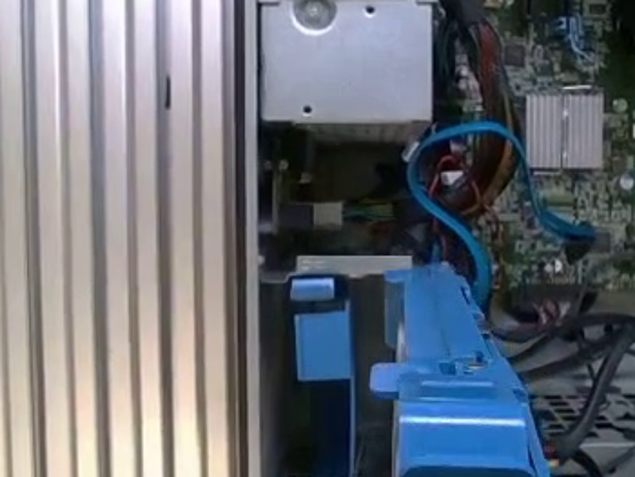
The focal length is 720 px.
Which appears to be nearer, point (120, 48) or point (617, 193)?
point (617, 193)

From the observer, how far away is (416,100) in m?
0.261

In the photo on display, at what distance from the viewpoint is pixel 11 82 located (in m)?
0.432

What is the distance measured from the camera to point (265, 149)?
289 millimetres

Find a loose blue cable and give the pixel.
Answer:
(525, 176)

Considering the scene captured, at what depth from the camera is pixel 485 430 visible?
10.7cm

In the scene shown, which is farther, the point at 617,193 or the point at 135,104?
the point at 135,104

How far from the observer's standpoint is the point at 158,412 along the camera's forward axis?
0.438 m

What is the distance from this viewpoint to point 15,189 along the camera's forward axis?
435 mm

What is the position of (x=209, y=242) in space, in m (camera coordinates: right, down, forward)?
(-0.063, 0.002, 0.434)

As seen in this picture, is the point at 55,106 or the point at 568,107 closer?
the point at 568,107

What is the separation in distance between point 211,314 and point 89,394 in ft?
0.282

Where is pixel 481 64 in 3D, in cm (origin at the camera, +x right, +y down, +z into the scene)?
(7.8, -8.3, 33.5)

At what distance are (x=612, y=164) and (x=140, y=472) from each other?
0.332 metres

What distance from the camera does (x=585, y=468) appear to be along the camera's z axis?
12.96 inches

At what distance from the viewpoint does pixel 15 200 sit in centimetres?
43.5

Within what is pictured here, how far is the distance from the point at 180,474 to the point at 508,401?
0.361 metres
